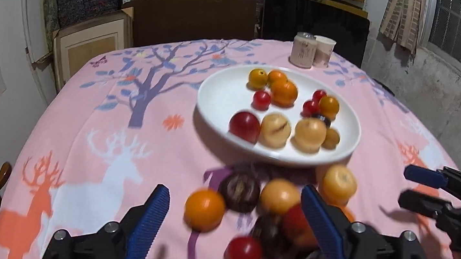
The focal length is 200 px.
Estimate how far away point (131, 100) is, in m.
0.320
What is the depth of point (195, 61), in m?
0.463
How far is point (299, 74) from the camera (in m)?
0.377
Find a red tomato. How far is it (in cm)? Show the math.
Pixel: (261, 100)
Opposite edges: (260, 110), (263, 90)
Apparent size = √((263 − 260)² + (110 − 90)²) = 20 px
True size ≈ 3.2 cm
Depth = focal length × true size / apparent size = 200 × 3.2 / 20 = 32.0 cm
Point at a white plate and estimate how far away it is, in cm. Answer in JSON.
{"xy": [224, 94], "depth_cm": 32.3}
